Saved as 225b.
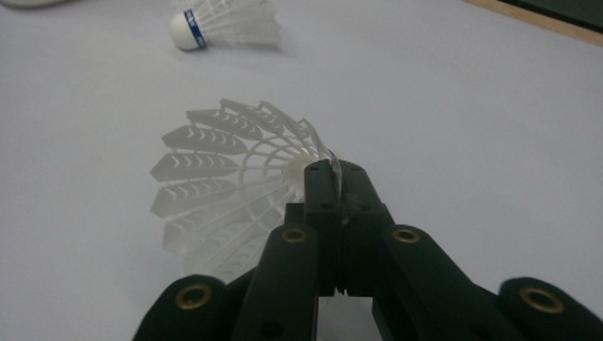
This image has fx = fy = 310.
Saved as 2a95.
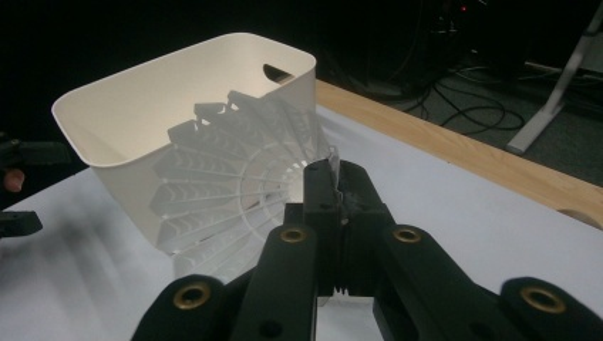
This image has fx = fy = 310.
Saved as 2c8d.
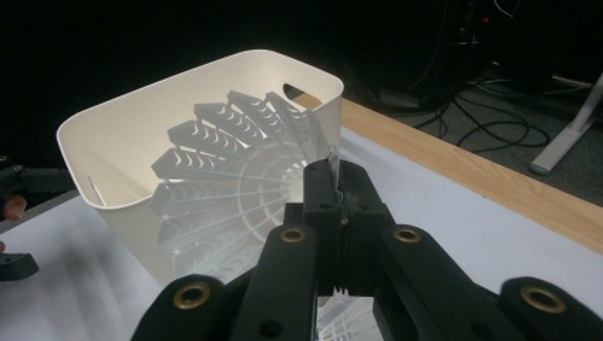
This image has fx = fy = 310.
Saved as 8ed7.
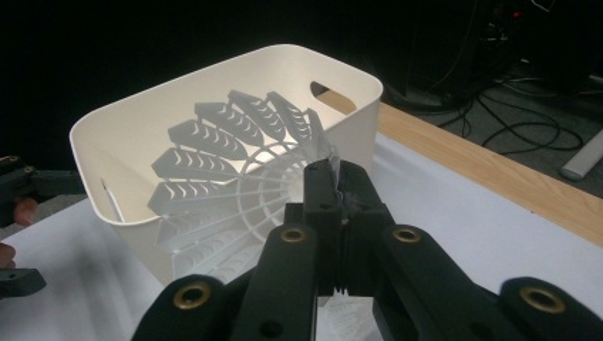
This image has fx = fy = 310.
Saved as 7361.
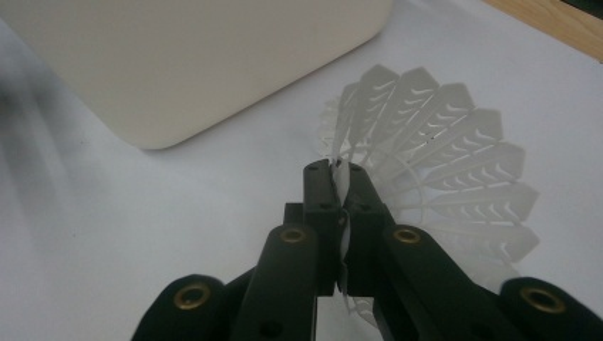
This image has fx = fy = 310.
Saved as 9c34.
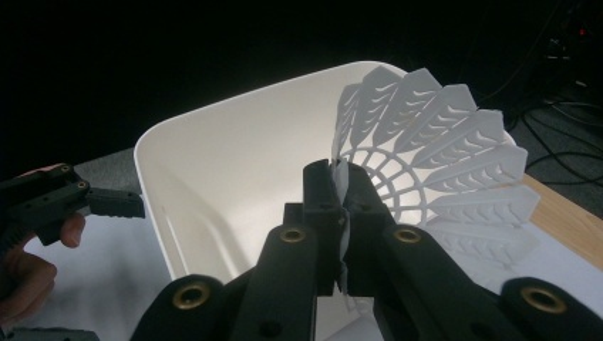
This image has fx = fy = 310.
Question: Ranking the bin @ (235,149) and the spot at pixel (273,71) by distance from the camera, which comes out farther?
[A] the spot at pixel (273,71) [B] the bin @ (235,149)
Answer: A

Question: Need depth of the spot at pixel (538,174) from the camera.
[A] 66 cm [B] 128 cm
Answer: B

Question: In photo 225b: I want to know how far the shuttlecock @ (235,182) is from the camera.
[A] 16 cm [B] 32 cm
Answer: A

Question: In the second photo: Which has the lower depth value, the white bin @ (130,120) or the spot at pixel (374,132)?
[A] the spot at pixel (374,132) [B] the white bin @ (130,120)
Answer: B

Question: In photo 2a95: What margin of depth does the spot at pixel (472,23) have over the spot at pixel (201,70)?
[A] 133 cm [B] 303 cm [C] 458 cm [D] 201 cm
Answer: A

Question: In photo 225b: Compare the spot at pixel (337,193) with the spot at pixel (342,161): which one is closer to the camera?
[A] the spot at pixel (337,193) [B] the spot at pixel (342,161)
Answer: A

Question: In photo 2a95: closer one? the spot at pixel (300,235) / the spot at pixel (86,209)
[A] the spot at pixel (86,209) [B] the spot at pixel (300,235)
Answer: B

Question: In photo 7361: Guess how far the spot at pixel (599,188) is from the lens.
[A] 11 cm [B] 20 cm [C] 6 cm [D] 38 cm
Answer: B

